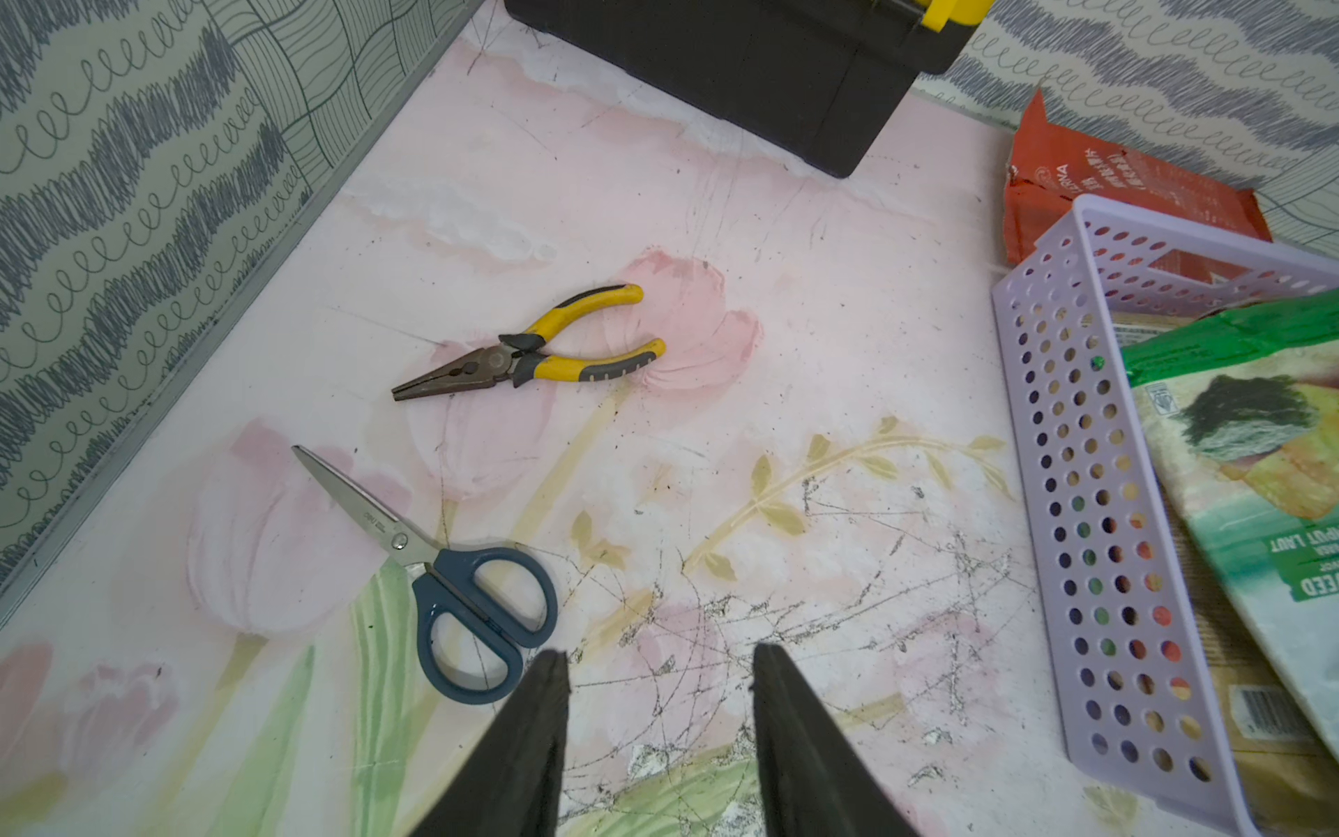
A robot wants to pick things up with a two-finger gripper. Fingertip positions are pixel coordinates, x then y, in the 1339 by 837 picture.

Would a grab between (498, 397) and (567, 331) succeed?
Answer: No

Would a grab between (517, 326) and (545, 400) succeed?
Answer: Yes

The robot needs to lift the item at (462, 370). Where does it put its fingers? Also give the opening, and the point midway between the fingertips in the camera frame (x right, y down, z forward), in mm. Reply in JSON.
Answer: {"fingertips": [[517, 322], [550, 406]], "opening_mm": 60, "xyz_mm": [-81, -26, 297]}

